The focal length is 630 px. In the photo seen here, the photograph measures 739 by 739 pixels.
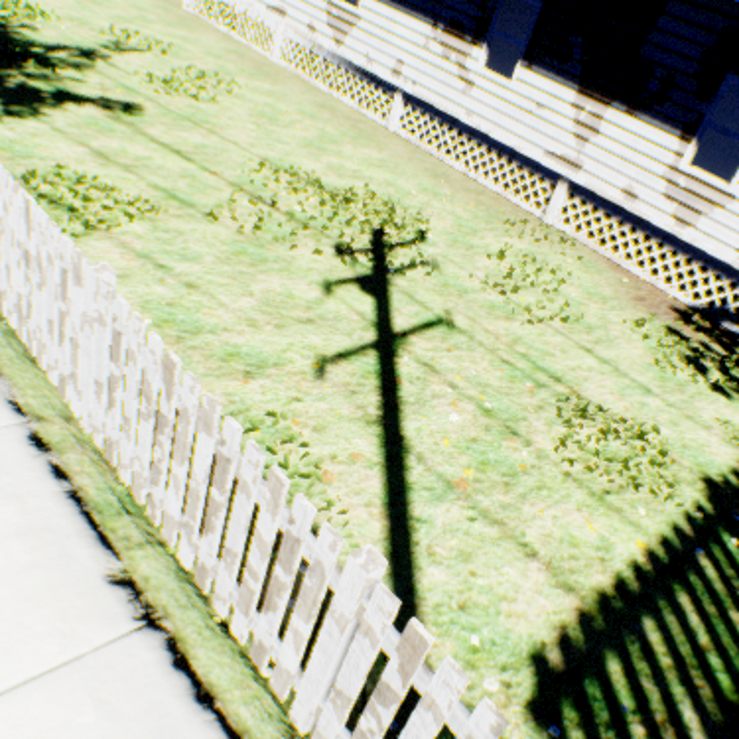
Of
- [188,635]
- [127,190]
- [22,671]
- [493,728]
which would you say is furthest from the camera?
[127,190]

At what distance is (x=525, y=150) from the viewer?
12829 mm

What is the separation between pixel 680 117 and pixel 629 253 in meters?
3.08

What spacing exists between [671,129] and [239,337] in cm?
887

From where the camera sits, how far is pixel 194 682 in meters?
3.23

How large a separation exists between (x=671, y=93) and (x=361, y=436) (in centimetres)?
918

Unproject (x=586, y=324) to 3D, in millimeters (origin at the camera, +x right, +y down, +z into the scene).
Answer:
(3203, -648, 8980)

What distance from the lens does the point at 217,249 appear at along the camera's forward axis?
763 centimetres

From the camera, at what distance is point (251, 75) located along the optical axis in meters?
16.1

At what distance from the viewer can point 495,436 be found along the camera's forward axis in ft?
19.5

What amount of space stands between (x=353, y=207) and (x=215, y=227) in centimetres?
264

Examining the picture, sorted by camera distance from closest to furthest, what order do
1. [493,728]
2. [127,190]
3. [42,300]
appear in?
[493,728] < [42,300] < [127,190]

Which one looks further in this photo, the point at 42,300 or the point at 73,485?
the point at 42,300

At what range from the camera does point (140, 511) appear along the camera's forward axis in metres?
4.13

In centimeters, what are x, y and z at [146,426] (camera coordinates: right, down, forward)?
(-127, 34, 382)

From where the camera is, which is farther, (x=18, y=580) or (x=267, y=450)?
(x=267, y=450)

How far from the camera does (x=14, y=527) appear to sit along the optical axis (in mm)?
3749

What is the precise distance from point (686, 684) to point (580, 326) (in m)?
5.62

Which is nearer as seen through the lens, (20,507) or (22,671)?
(22,671)

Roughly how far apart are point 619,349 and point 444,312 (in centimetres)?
267

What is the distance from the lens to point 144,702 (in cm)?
310

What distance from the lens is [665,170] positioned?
10927 mm

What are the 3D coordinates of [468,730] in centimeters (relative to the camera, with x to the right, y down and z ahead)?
(37, 134, 226)
